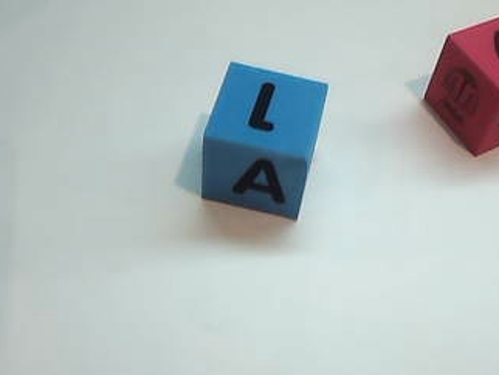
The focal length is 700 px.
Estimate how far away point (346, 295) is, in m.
0.337
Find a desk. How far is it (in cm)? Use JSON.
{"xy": [89, 313], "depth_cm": 31.3}
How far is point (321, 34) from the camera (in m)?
0.448
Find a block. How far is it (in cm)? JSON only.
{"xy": [264, 141], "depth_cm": 32.1}
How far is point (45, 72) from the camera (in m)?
0.397
